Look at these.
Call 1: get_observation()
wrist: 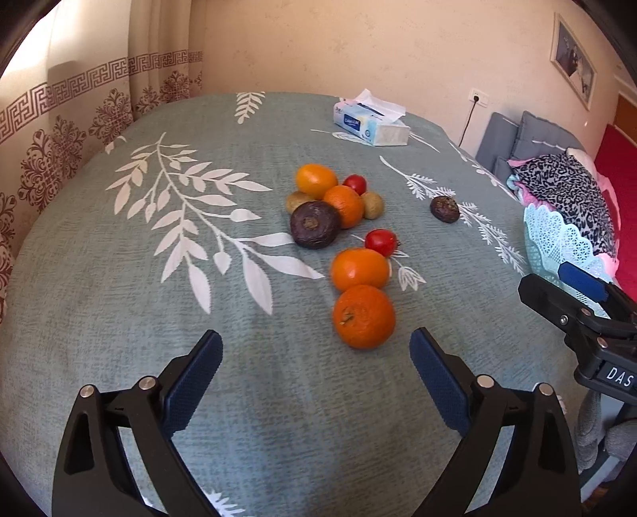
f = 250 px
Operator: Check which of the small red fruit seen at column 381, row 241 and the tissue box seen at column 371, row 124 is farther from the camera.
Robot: tissue box
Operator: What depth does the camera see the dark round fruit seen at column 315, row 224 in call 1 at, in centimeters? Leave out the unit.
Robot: 19.5
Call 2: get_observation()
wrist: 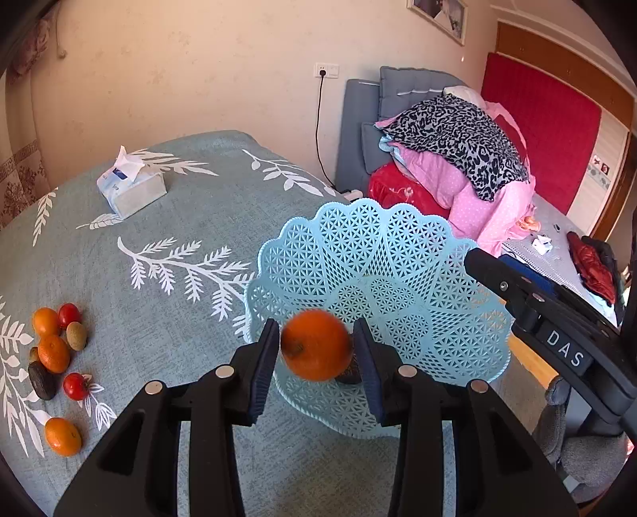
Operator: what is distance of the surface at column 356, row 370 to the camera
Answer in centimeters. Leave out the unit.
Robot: 16.4
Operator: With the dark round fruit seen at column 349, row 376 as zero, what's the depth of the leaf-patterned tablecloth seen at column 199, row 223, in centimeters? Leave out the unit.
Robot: 13.0
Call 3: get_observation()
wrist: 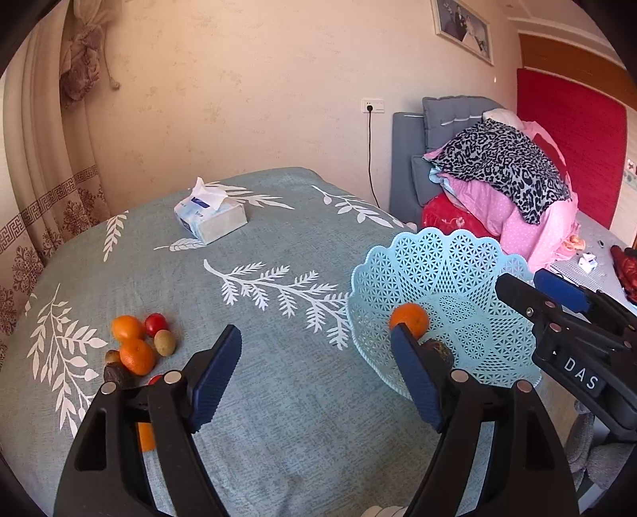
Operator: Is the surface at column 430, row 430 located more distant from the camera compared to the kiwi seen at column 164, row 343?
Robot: no
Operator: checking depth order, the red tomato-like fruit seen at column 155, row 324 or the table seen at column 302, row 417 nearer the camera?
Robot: table
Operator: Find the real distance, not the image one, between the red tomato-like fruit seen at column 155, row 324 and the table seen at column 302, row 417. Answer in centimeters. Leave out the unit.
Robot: 18.7
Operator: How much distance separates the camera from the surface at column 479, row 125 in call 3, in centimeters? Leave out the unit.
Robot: 119.7
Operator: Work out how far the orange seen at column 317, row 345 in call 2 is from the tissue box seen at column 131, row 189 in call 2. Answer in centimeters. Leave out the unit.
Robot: 34.9
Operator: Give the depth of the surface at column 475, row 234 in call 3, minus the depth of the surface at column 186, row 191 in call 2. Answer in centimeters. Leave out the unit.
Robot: 78.5
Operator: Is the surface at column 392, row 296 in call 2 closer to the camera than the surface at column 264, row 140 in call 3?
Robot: yes
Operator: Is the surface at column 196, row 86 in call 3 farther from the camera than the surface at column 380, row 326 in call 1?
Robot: yes
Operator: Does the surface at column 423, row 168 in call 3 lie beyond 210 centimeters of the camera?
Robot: no
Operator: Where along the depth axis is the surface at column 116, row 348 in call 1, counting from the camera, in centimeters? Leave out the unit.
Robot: 11.6
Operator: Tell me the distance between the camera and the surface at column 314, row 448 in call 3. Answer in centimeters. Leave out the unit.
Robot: 15.0
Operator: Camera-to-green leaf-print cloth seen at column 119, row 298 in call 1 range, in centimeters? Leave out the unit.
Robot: 14.1
